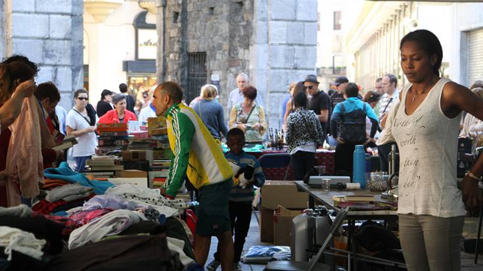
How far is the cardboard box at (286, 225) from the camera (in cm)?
1409.7
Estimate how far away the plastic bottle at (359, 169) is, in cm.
1141.1
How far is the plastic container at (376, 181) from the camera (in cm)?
1085.7
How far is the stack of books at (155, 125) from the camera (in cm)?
1576.7
